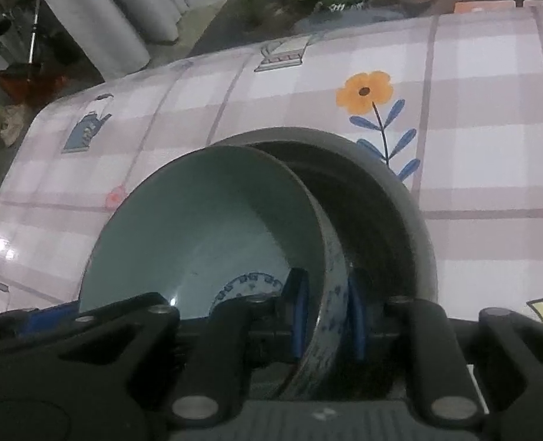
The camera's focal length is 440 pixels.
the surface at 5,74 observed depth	1791mm
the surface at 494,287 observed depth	168mm
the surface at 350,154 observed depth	167mm
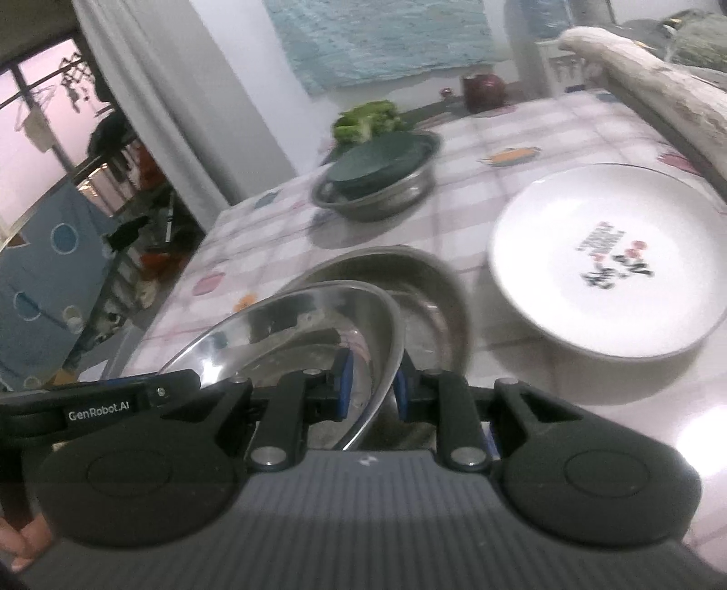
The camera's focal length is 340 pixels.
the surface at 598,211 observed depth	236mm
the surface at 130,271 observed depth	2170mm
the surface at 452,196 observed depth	354mm
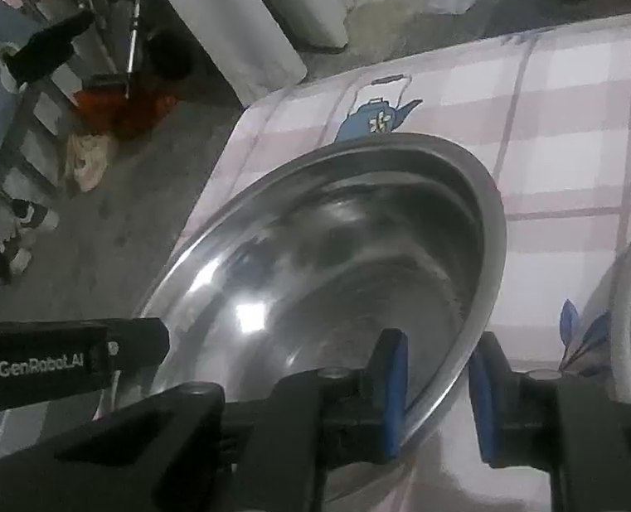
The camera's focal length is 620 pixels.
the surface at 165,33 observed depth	2022mm
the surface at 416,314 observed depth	192mm
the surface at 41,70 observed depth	1800mm
